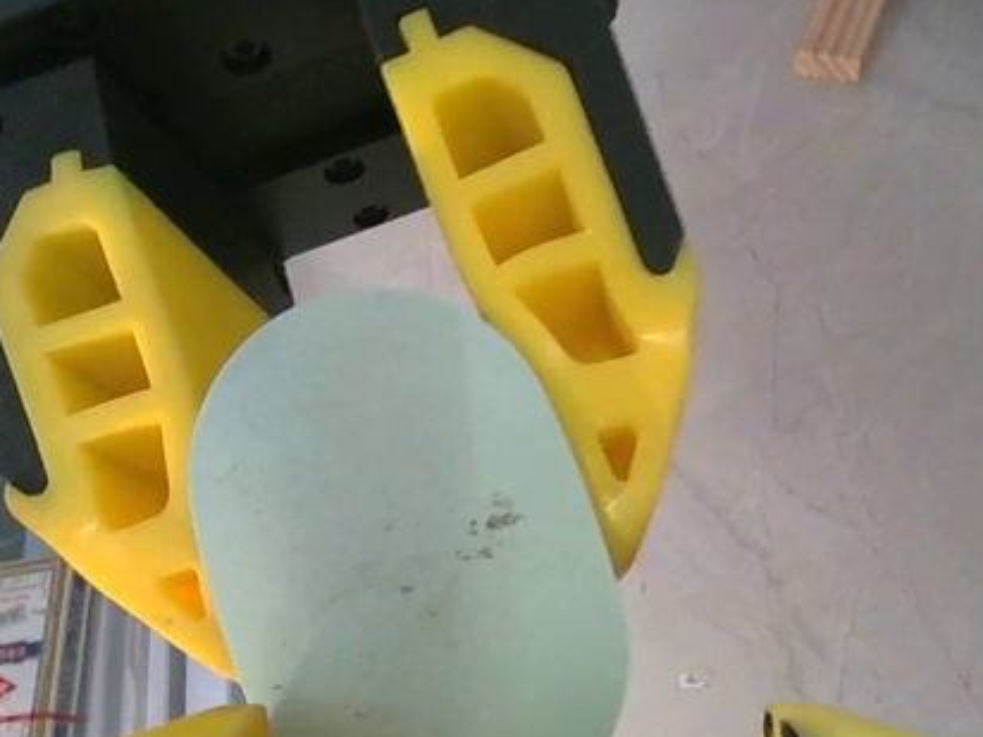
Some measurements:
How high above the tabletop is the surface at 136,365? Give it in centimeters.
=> 27.5 cm
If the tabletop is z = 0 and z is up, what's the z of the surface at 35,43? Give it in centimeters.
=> 28.9 cm
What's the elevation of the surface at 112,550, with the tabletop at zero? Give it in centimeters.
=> 26.9 cm
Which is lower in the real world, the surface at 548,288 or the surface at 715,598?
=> the surface at 715,598
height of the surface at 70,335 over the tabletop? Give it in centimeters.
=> 28.1 cm
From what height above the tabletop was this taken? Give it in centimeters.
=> 35.6 cm
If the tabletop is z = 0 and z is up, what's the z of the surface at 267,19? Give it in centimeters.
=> 27.8 cm
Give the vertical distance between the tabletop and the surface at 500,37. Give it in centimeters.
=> 28.3 cm
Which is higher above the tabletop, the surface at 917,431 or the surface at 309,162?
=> the surface at 309,162
